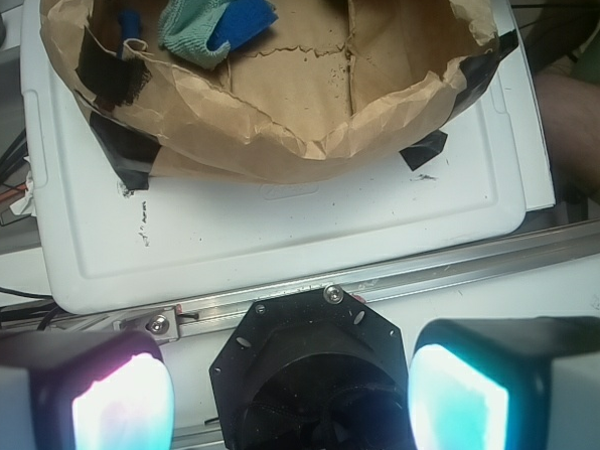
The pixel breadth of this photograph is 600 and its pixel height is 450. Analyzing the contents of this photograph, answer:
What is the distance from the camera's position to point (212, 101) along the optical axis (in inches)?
4.84

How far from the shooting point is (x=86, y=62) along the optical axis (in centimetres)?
11.5

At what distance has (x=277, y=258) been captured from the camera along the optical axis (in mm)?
237

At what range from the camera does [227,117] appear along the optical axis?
125mm

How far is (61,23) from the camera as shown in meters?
0.111
